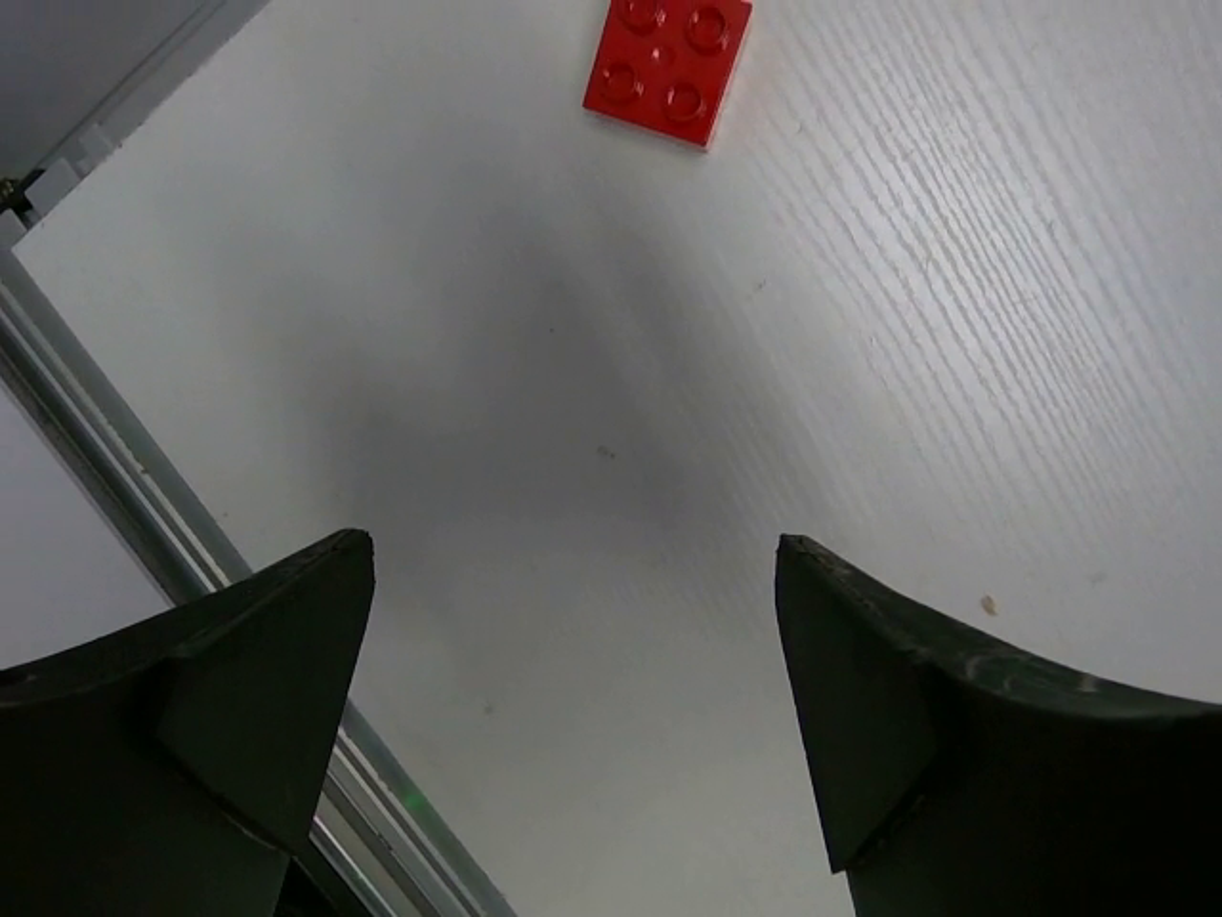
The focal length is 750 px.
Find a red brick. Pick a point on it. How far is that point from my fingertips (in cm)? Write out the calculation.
Where the fingertips would meet: at (569, 550), depth: about 14.9 cm
Red brick: at (667, 71), depth: about 17.7 cm
Ahead = object depth - fingertip depth = 17.7 - 14.9 = 2.8 cm
Right of the fingertips: about 2.2 cm
Down from the fingertips: about -11.0 cm
Straight-line distance = sqrt(ahead^2 + right^2 + down^2) = sqrt(2.8^2 + 2.2^2 + (-11.0)^2) = 11.6 cm
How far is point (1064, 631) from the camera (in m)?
0.217
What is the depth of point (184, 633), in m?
0.092
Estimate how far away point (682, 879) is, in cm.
27.0
